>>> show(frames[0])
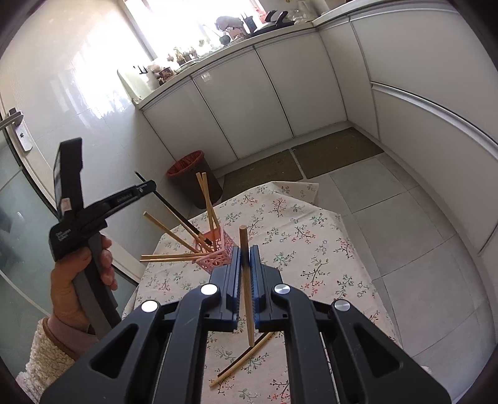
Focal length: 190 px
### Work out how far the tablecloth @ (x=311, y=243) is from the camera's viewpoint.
0.396m

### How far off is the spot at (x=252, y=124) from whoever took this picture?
1.131m

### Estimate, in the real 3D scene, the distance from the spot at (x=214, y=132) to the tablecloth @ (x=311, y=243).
0.999m

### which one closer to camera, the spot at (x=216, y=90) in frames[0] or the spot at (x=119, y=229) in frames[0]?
the spot at (x=119, y=229) in frames[0]

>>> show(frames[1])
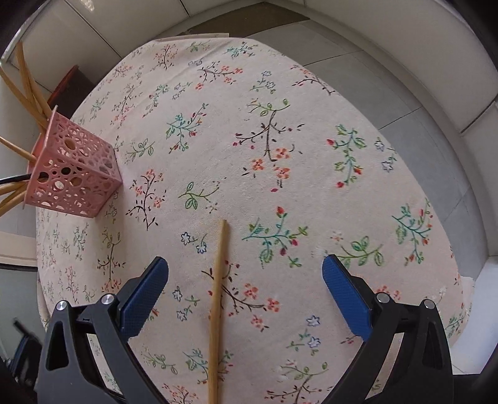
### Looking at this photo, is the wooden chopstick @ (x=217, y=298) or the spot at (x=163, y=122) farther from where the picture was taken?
the spot at (x=163, y=122)

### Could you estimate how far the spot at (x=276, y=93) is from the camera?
0.152m

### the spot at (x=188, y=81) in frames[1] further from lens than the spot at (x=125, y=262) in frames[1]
yes

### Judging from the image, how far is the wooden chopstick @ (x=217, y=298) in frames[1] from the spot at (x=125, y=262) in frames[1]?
0.102m

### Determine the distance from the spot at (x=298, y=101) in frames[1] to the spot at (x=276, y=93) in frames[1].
0.022m

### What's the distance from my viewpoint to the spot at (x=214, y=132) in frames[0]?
1.154m

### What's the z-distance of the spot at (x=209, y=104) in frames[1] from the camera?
0.166m

